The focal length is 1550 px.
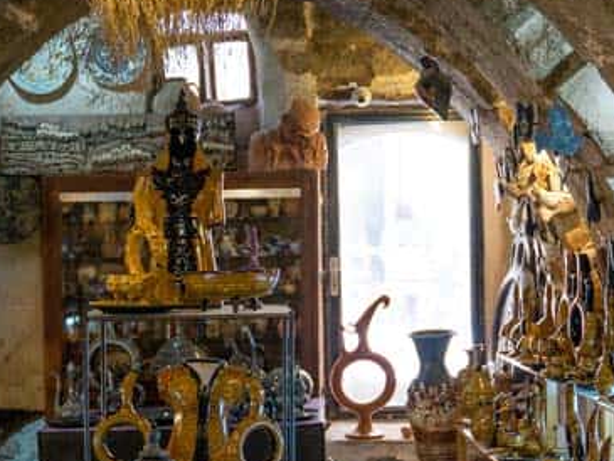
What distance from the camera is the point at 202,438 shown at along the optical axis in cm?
536

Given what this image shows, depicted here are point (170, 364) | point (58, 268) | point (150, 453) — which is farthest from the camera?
point (58, 268)

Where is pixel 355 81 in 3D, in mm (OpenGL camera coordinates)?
(318, 980, -10400)

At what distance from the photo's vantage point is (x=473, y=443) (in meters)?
7.76

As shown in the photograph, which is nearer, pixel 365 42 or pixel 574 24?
pixel 574 24

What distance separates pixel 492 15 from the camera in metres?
7.02

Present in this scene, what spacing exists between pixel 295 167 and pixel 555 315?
2.64 meters

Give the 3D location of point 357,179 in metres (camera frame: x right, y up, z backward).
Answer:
(0.33, 0.34, -10.50)

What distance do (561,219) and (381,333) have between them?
122 inches

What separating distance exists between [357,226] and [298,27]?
1.37m

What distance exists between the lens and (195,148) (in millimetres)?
5380

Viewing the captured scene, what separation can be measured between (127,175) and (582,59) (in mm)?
3726

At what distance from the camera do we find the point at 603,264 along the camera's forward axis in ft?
22.6

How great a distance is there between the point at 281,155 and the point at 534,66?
3156mm

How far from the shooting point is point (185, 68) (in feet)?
33.2

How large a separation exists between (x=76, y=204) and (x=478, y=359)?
8.81ft

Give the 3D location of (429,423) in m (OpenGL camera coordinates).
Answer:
(0.69, -1.08, -8.74)

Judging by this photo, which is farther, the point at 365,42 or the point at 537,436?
the point at 365,42

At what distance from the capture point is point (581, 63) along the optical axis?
6628mm

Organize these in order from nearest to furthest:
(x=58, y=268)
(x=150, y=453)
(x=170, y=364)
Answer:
(x=150, y=453) → (x=170, y=364) → (x=58, y=268)

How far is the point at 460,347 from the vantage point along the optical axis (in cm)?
1059

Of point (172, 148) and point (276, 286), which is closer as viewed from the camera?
point (172, 148)

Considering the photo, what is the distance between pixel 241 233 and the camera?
31.6 ft
